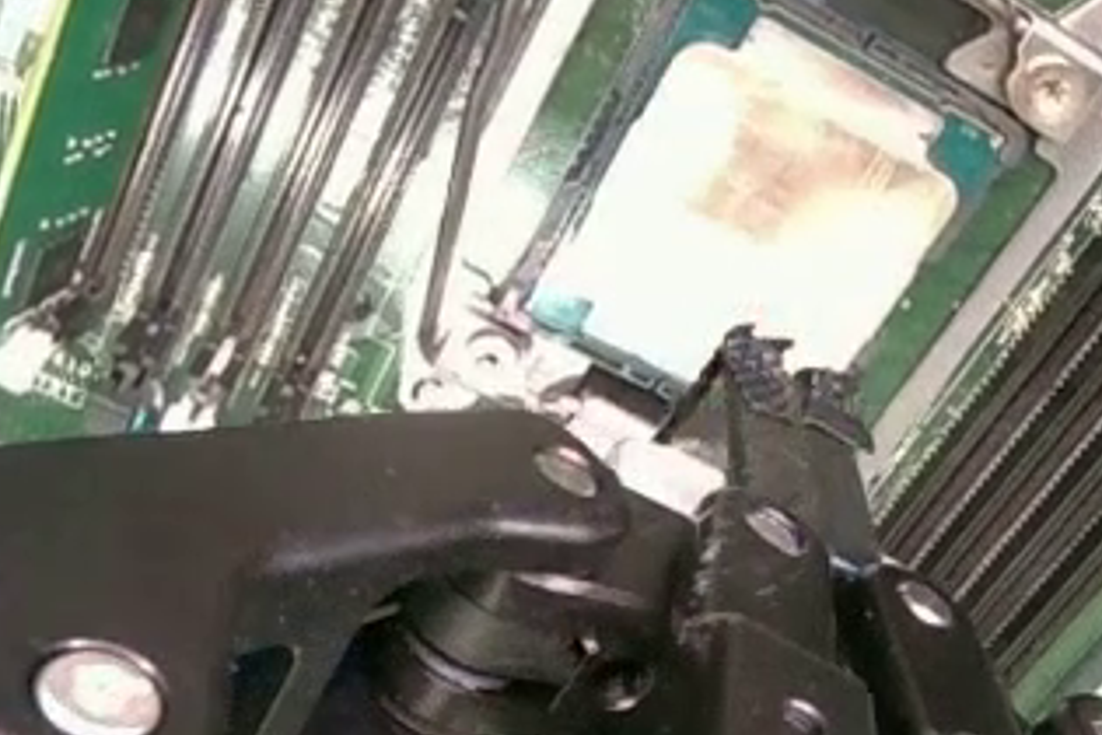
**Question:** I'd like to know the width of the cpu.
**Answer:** 4.3cm, roughly.

